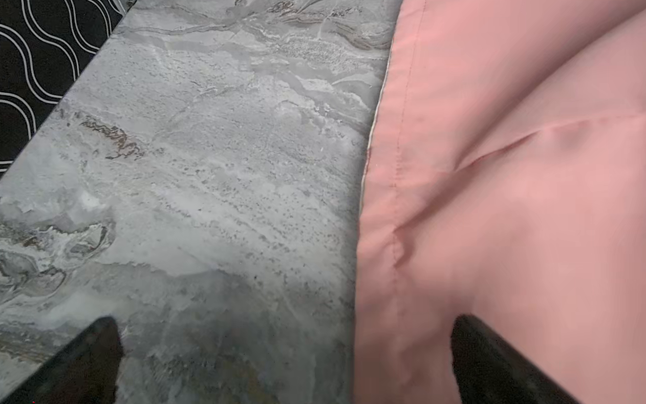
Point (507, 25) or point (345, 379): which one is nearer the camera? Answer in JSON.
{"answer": "point (345, 379)"}

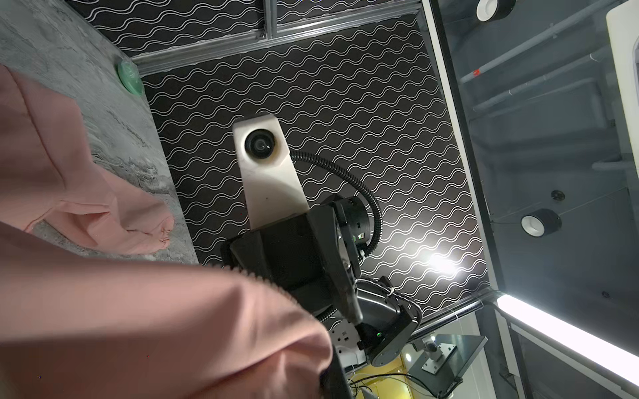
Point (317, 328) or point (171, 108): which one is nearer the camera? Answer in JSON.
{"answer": "point (317, 328)"}

